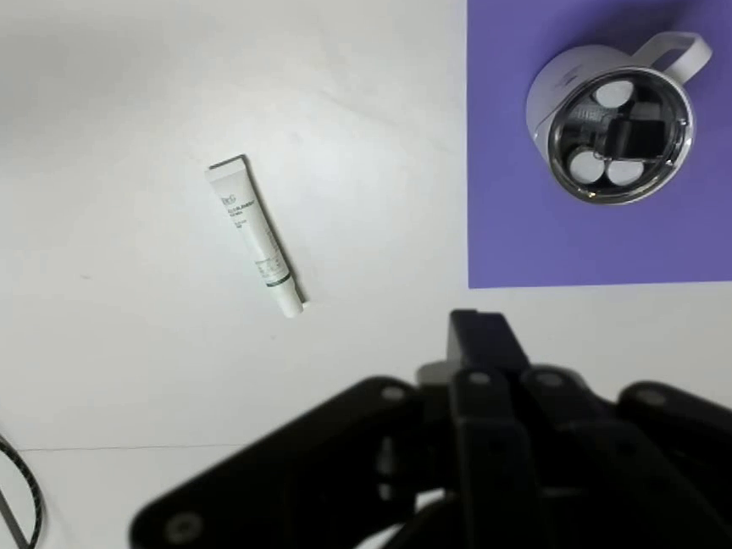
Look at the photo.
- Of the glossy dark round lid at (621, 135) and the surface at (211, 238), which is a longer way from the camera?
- the surface at (211, 238)
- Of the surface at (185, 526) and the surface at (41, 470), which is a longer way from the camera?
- the surface at (41, 470)
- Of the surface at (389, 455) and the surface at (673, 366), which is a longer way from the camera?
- the surface at (673, 366)
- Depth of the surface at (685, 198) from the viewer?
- 48.8 cm
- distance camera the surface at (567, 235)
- 50.9 cm
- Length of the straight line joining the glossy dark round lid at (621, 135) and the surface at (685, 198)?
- 15.0 cm
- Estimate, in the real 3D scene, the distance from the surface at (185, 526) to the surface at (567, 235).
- 46.9 cm
